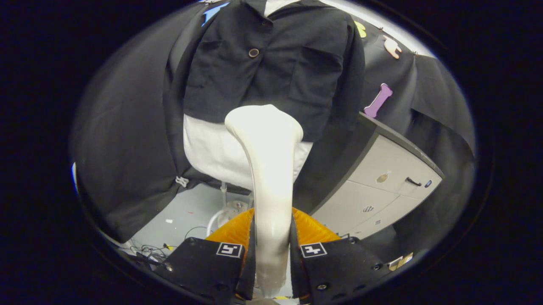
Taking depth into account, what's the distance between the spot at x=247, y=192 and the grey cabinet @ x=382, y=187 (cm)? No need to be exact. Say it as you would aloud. one hundred six centimetres
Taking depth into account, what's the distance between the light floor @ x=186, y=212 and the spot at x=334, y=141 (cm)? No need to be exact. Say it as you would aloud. one hundred twenty centimetres
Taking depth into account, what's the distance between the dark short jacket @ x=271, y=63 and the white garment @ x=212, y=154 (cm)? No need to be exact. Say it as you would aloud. twenty-eight centimetres
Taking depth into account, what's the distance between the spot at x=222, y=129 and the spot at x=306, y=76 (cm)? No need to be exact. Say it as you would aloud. twenty-two centimetres
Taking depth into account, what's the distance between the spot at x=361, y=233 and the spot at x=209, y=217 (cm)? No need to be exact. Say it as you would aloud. one hundred eight centimetres
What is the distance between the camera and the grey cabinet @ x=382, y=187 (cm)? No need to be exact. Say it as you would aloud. thirty centimetres
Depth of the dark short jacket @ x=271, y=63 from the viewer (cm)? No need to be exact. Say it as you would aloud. twenty-one centimetres
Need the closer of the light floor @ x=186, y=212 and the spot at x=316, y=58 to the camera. the spot at x=316, y=58
